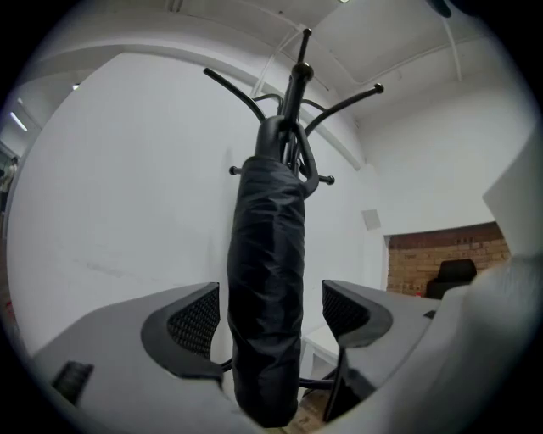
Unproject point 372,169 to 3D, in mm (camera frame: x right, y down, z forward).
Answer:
(1126, -540, 1180)

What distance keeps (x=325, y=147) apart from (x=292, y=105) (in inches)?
41.37

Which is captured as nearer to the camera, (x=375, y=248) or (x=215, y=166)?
(x=215, y=166)

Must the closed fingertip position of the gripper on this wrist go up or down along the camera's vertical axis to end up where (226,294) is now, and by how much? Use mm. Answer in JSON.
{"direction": "down", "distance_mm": 220}

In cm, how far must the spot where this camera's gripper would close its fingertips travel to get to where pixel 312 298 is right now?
68.2

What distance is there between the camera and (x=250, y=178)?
9.9 cm

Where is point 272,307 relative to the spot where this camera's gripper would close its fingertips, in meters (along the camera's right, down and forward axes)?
(-0.007, 0.020, -0.019)

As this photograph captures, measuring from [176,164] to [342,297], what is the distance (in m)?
0.533

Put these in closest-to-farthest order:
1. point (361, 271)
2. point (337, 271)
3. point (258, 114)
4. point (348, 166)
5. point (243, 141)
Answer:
point (258, 114), point (243, 141), point (337, 271), point (361, 271), point (348, 166)

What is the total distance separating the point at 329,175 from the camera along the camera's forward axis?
2.904ft

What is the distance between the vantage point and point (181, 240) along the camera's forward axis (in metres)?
0.350

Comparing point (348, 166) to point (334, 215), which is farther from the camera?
point (348, 166)

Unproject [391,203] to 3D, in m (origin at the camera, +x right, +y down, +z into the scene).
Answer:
(1.224, -0.134, 1.029)

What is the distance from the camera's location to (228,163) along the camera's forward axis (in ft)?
1.554

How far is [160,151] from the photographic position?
1.105 ft

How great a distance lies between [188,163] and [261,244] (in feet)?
1.525

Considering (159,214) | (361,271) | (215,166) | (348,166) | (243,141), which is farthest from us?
(348,166)

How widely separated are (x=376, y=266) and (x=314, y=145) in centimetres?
122.7

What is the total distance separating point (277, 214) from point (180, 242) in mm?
390

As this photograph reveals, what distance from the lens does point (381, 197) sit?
1125 millimetres

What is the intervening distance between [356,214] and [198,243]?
1232 mm

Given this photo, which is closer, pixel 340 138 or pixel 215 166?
pixel 215 166

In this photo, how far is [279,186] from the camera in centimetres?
9.5

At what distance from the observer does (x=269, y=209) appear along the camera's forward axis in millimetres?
103

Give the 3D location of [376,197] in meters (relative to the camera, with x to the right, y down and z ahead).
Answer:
(1.065, -0.203, 1.092)

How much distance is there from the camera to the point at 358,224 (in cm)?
105.4

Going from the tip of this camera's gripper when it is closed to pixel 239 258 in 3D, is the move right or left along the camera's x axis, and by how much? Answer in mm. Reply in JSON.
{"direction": "left", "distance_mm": 34}
